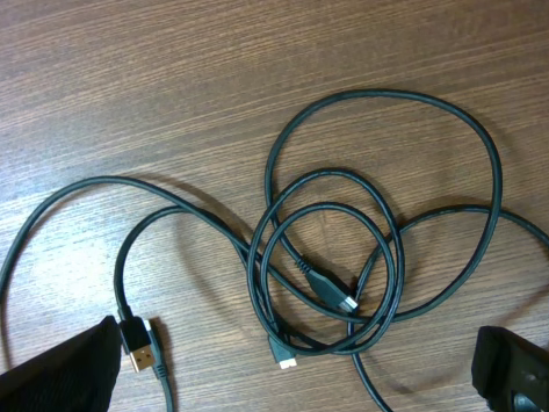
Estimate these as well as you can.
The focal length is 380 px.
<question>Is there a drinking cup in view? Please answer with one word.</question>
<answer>No</answer>
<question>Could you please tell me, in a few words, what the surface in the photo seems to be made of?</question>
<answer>Wood or wood-look laminate</answer>
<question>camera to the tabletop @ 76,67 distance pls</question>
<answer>0.301 m.</answer>
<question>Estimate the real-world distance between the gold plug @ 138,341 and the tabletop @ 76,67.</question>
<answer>0.214 m.</answer>
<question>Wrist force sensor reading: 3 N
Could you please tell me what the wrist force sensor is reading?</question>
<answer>The wrist force sensor is reading 3 N.</answer>
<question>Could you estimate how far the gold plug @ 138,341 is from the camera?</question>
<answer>0.281 m.</answer>
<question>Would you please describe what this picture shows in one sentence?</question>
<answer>Dark cables with plugs on their ends lie looped and tangled on a brown, wood-grained surface, with two black gripper fingers at the lower edges.</answer>
